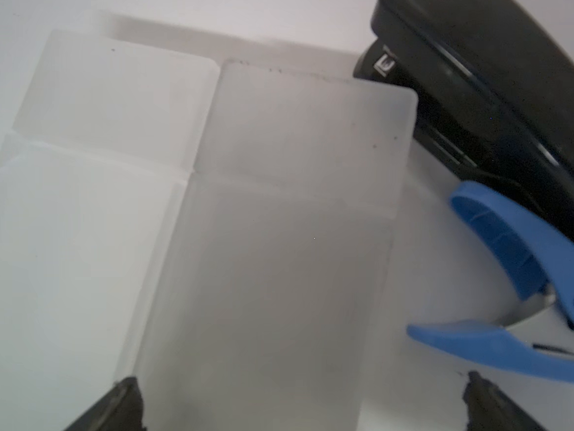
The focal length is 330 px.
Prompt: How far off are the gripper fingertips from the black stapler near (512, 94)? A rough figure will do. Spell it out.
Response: Four inches.

